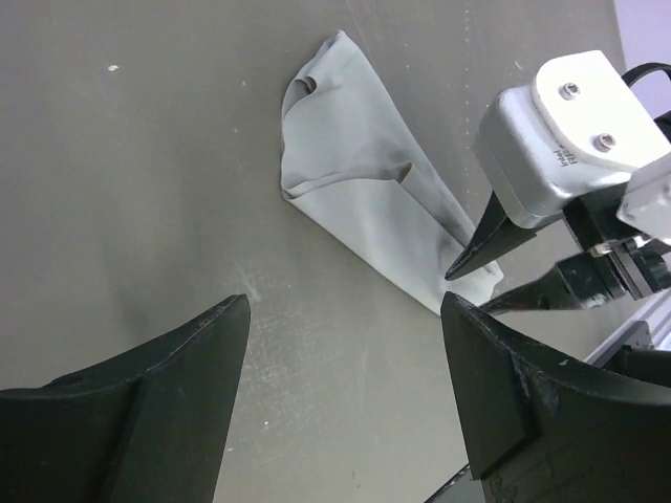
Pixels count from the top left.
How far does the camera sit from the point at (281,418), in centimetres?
21.6 centimetres
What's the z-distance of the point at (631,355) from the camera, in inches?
17.7 inches
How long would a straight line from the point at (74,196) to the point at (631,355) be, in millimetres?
534 millimetres
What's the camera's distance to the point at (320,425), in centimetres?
23.0 centimetres
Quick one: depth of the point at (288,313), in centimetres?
22.5 centimetres
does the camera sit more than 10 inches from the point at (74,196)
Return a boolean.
false
